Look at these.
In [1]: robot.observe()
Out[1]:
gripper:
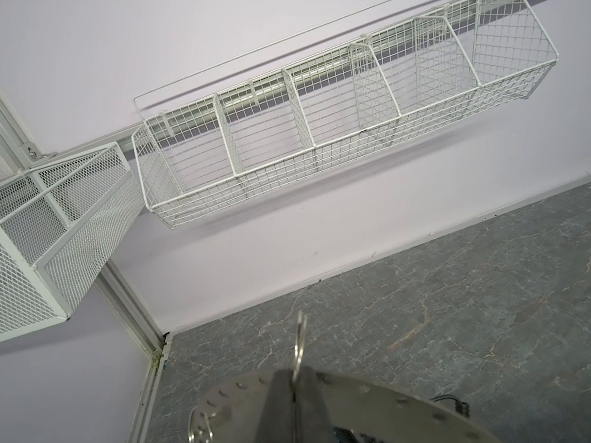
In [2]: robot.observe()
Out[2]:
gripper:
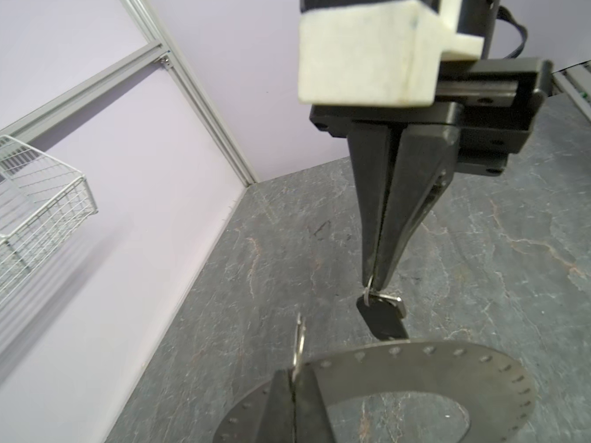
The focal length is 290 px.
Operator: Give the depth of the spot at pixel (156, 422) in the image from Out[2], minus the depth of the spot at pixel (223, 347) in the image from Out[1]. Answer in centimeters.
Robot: -13.0
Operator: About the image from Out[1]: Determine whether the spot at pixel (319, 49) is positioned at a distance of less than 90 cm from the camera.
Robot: Yes
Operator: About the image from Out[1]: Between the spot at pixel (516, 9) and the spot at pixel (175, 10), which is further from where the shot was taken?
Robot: spot at pixel (516, 9)
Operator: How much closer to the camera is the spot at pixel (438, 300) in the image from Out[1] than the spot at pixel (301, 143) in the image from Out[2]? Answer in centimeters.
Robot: 27.6
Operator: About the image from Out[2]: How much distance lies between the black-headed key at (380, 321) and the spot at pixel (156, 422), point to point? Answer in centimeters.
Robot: 43.6
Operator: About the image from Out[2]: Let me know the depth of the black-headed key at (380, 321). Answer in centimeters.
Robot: 16.0
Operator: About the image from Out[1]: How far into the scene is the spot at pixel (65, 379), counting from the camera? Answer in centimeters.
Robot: 43.3
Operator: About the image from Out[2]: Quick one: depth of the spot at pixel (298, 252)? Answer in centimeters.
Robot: 55.1
